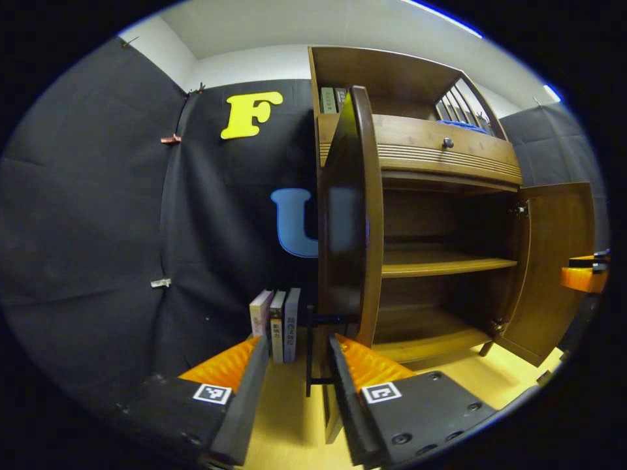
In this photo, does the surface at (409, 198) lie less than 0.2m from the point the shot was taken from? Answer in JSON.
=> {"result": true}
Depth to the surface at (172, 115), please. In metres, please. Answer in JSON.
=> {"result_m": 0.137}
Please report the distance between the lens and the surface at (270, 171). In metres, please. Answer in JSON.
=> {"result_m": 0.138}
